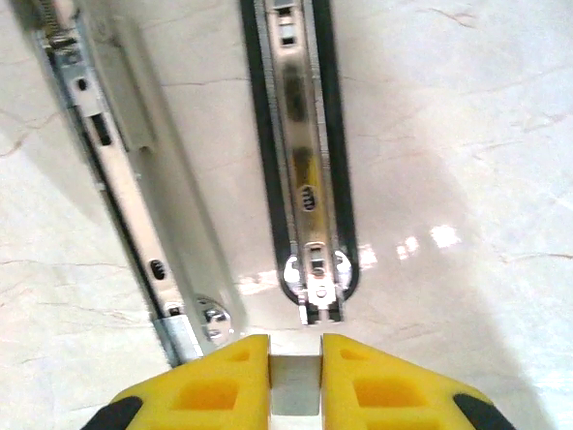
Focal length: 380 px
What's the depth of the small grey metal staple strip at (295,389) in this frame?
0.09 metres

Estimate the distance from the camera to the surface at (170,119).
0.15 metres

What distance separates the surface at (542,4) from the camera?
0.13 metres

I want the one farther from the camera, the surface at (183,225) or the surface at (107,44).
the surface at (183,225)

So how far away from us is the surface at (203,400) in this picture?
0.07 metres

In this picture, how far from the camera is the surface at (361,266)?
0.17 metres

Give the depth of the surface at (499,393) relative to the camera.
0.19 metres

